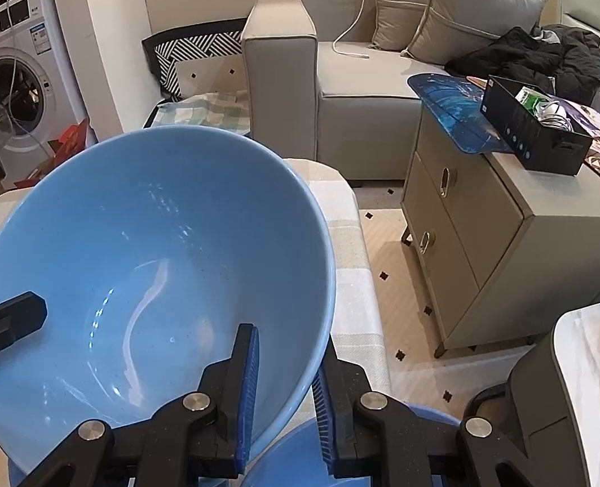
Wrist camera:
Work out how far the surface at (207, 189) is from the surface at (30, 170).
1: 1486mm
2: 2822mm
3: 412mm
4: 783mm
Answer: 1
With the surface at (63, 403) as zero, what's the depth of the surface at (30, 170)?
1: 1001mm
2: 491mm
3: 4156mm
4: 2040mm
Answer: 1
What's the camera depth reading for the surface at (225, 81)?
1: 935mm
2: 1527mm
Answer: 2
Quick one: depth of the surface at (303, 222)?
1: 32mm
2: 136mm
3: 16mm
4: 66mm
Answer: 2
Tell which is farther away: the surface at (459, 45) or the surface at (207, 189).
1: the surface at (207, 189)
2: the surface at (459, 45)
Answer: 2
